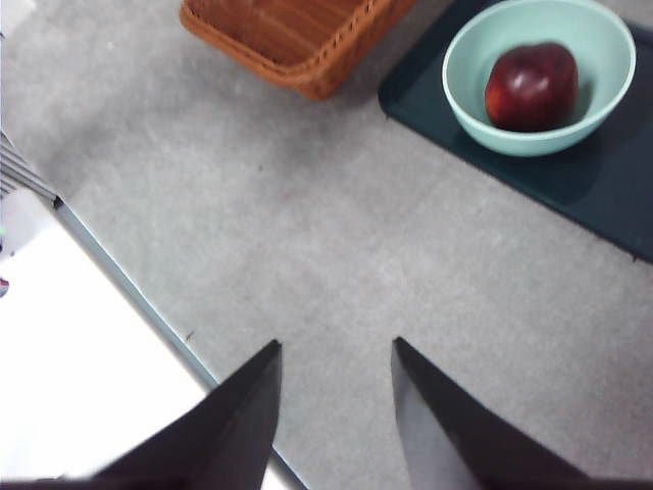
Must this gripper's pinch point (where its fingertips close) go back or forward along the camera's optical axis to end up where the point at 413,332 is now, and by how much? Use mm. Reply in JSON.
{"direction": "forward", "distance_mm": 201}

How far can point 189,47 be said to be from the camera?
1.695 ft

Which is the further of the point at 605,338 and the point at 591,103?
the point at 591,103

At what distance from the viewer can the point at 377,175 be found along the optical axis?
1.255ft

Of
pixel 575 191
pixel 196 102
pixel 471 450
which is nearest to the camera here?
pixel 471 450

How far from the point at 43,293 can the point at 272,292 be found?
0.240 meters

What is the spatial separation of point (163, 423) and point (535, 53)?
1.242 feet

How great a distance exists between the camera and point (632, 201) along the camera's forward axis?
1.028 ft

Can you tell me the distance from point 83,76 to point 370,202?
0.412 metres

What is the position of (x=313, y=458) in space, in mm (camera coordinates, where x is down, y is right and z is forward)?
(145, -14, 311)

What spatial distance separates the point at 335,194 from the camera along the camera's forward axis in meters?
0.387

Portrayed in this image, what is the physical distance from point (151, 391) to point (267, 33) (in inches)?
14.08

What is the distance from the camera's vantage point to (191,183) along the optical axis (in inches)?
17.27

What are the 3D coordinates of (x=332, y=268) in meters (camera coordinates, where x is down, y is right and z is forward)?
(0.020, -0.002, 0.360)

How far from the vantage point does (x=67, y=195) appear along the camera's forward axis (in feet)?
1.575

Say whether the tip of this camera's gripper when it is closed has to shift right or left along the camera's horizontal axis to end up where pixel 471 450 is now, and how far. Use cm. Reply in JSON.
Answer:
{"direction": "right", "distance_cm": 2.0}

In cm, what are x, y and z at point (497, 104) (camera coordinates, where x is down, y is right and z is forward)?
(-9.9, 11.6, 33.0)

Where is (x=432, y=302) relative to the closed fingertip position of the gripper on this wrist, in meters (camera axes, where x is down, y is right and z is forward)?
(0.013, 0.069, 0.205)

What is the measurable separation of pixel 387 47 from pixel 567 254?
0.251m

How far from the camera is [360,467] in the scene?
0.986 feet

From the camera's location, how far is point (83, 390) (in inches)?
15.15

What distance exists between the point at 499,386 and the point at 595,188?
0.154 m

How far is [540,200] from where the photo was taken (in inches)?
13.08

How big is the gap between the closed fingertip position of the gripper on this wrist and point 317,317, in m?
0.227

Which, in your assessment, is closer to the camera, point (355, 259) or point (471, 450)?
point (471, 450)

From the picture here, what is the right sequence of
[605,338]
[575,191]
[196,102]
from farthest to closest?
[196,102] → [575,191] → [605,338]
